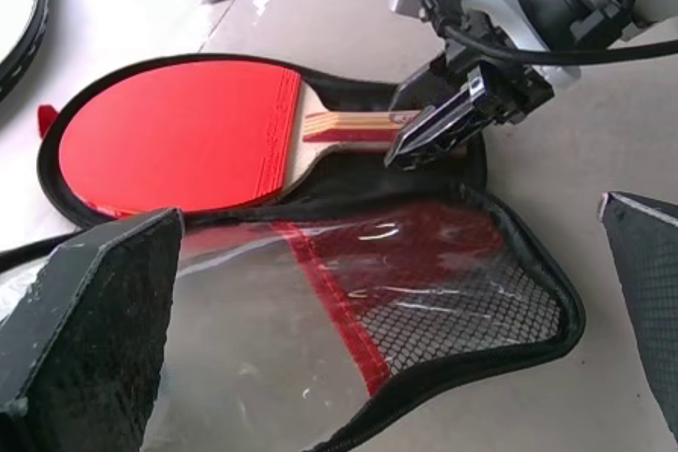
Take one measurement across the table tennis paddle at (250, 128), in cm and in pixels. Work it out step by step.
Actual span ≈ 17.9 cm
Endpoints: (58, 156), (366, 112)
Span in the image = √((366 - 58)² + (156 - 112)²) = 311 px
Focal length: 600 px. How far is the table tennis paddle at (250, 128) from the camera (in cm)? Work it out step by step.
Depth = focal length × actual span / span in the image = 600 × 17.9 / 311 = 34.5 cm
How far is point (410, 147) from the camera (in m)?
0.32
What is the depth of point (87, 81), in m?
0.41
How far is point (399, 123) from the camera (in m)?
0.34
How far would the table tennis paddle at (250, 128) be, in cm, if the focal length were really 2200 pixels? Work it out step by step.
Depth = focal length × actual span / span in the image = 2200 × 17.9 / 311 = 126.6 cm
